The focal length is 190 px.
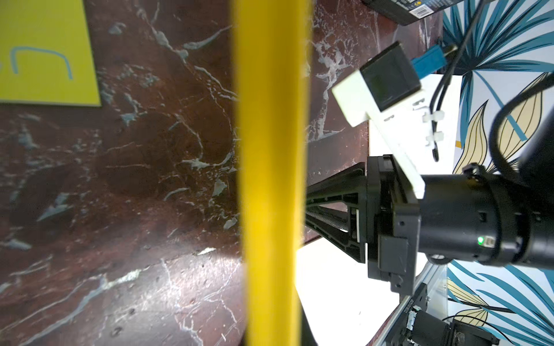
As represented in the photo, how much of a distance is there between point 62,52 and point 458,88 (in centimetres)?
60.1

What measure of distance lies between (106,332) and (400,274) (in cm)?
19.2

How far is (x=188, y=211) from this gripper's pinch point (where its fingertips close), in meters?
0.089

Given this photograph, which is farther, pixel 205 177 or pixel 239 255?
pixel 239 255

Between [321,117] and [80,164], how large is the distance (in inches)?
8.41

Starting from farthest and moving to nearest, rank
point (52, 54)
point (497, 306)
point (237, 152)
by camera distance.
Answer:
point (497, 306)
point (237, 152)
point (52, 54)

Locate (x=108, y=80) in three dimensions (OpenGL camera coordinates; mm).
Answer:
(-102, 52, -117)

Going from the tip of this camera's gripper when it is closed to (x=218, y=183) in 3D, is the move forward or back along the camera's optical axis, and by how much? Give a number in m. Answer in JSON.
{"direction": "forward", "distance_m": 0.067}

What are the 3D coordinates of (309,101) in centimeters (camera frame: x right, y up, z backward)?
(3.8, 7.4, -21.9)

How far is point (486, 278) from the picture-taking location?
1.852 feet

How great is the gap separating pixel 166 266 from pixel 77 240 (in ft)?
0.177

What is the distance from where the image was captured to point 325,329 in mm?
261

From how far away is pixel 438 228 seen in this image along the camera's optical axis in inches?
5.27

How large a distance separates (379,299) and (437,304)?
0.400 meters

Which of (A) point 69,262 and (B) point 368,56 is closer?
(A) point 69,262

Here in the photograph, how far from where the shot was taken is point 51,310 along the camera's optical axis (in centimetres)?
10.9

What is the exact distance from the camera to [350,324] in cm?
29.7

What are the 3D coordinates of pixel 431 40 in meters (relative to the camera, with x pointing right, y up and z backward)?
(0.348, 0.275, -0.431)

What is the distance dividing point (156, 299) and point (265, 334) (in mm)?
119

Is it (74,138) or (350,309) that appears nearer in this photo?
(74,138)

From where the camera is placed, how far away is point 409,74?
12.0cm

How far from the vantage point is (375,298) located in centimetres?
34.0

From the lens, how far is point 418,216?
0.112m

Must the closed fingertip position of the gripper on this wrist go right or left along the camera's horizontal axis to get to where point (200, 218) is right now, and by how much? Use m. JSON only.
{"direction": "left", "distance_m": 0.060}

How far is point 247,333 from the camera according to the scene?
0.061 m

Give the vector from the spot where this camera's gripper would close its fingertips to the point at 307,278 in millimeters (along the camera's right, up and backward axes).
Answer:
(38, -70, -139)

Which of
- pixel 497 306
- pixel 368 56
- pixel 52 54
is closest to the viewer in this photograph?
pixel 52 54
